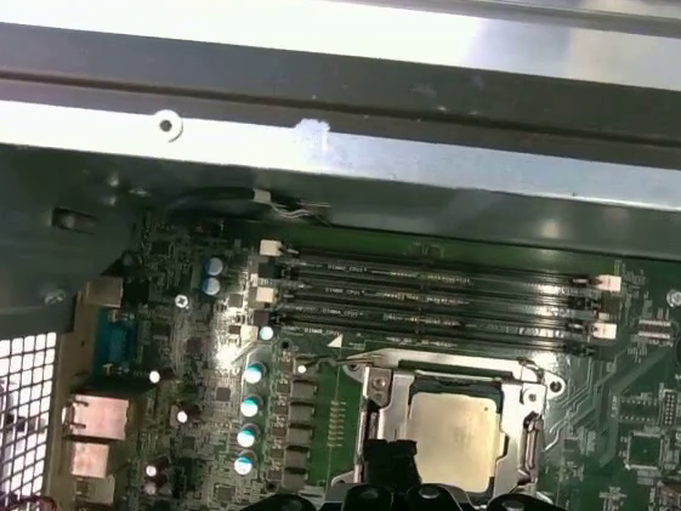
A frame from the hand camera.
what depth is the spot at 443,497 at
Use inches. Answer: Looks like 4.2 in.
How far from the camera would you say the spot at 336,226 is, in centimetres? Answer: Around 21.9 cm.
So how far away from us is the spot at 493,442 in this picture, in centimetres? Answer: It's 20.9 cm away.
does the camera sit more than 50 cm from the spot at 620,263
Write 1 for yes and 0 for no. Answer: 0
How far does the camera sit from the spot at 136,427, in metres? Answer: 0.214 m, roughly.
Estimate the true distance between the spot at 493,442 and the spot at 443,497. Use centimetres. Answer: Straight line: 11.4 cm.
